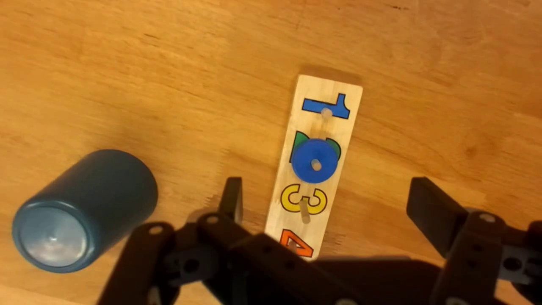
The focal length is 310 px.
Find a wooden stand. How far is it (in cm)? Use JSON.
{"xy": [309, 123], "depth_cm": 26.4}
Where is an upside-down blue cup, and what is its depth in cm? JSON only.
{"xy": [98, 195], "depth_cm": 21.3}
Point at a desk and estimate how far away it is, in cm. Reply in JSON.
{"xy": [190, 76], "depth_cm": 25.9}
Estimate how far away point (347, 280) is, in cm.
8.5
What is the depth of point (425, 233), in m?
0.146
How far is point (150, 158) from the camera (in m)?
0.276
